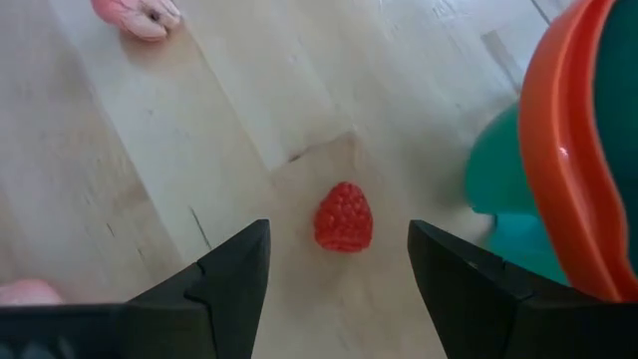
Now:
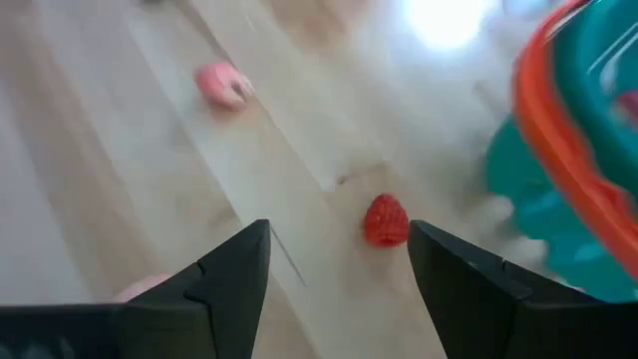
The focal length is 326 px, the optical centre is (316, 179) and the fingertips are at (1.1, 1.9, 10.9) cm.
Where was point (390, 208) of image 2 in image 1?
[349, 207]
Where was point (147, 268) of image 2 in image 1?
[12, 267]
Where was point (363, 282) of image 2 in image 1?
[311, 291]
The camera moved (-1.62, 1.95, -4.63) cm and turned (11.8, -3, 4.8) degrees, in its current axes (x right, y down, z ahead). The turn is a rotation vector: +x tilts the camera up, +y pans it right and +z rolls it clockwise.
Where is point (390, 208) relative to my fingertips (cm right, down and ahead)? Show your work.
Match in image 1: (349, 207)
Lens distortion: small
Corrected for the turn = (349, 207) rotated by (-11.8, 3, -4.8) degrees = (373, 273)
Shift in y = 273 − 208 = 65 px
Pixels from centre = 273 − 179 = 94 px
Depth = (focal length × move down − pixels from centre × move ahead) ÷ shift = (326 × 1.95 − 94 × (-4.63)) ÷ 65 = (635.7 − (-435.22)) ÷ 65 = 1070.92 ÷ 65 = 16.5 cm
Right of the camera = (x − centre x) × depth ÷ focal length = (390 − 316) × 16.5 ÷ 326 = 3.7 cm
Down from the camera = (y − centre y) × depth ÷ focal length = (208 − 179) × 16.5 ÷ 326 = 1.5 cm
From the fingertips = (right, down, depth) − fingertips = (3.7, 1.5, 16.5) − (1.1, 1.9, 10.9) = (2.6, -0.4, 5.6) cm
Would the fingertips close on that exact spot? no
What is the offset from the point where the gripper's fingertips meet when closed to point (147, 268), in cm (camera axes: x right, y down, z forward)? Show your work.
Match in image 1: (12, 267)
Lens distortion: small
Corrected for the turn = (12, 267) rotated by (-11.8, 3, -4.8) degrees = (29, 365)
Shift in x = 29 − 147 = -118 px
Pixels from centre = 29 − 316 = -287 px
Depth = (focal length × move right − pixels from centre × move ahead) ÷ shift = (326 × (-1.62) − (-287) × (-4.63)) ÷ (-118) = (-528.12 − 1328.81) ÷ (-118) = -1856.93 ÷ (-118) = 15.7 cm
Right of the camera = (x − centre x) × depth ÷ focal length = (147 − 316) × 15.7 ÷ 326 = -8.1 cm
Down from the camera = (y − centre y) × depth ÷ focal length = (268 − 179) × 15.7 ÷ 326 = 4.3 cm
From the fingertips = (right, down, depth) − fingertips = (-8.1, 4.3, 15.7) − (1.1, 1.9, 10.9) = (-9.2, 2.4, 4.8) cm
Would the fingertips close on that exact spot? no
